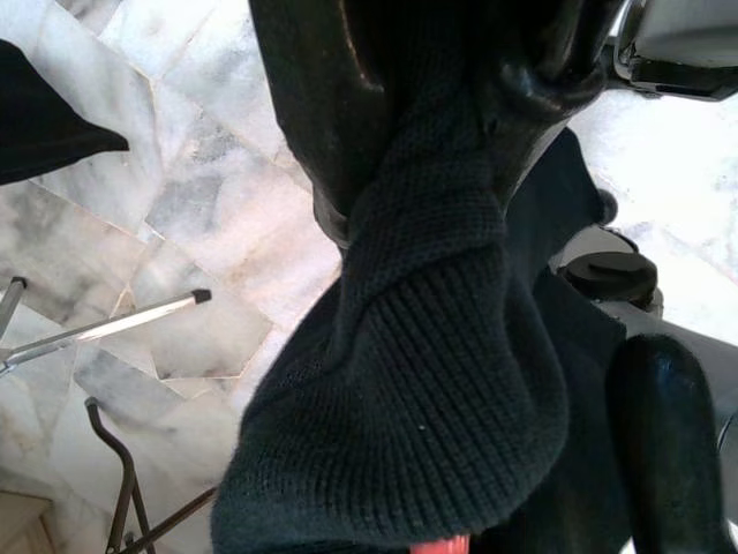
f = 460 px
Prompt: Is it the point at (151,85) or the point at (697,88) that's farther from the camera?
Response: point at (151,85)

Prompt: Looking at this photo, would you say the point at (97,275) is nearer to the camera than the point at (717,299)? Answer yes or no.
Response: no

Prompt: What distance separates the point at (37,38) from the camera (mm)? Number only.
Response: 771

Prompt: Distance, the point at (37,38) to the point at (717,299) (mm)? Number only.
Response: 1197

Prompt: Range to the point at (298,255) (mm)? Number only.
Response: 828

